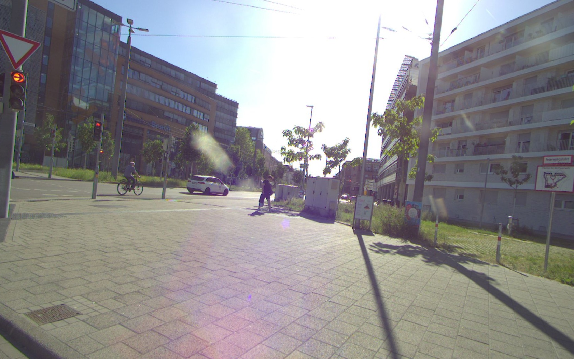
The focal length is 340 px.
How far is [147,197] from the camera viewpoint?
1931cm

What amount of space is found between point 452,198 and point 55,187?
41.1 meters

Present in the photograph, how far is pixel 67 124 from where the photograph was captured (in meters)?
60.1

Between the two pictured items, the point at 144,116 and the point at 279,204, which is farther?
the point at 144,116

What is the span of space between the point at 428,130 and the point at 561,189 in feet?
16.1

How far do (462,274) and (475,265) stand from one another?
1.34 metres

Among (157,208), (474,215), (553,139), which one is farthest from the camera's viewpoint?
(474,215)

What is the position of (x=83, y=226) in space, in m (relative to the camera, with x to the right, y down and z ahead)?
(-4.55, 1.03, 7.51)

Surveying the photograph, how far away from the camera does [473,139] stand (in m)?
39.9

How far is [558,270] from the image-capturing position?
7704 millimetres

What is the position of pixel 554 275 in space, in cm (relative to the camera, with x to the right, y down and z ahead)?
(602, 208, 752)

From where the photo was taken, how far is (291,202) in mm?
23537

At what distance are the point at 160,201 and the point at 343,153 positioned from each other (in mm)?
19934

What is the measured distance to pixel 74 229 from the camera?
23.5 ft

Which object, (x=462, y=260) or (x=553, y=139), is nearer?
(x=462, y=260)

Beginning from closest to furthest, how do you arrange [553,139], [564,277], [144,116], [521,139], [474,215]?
[564,277]
[553,139]
[521,139]
[474,215]
[144,116]

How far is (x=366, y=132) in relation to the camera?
1297 centimetres

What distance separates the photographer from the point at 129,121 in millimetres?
73272

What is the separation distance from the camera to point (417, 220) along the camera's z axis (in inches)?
454

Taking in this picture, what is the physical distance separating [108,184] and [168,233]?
20017mm

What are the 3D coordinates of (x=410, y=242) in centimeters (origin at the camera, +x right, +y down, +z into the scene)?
(391, 191, 1056)

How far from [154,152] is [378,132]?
44.7 meters

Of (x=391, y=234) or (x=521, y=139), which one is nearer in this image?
(x=391, y=234)
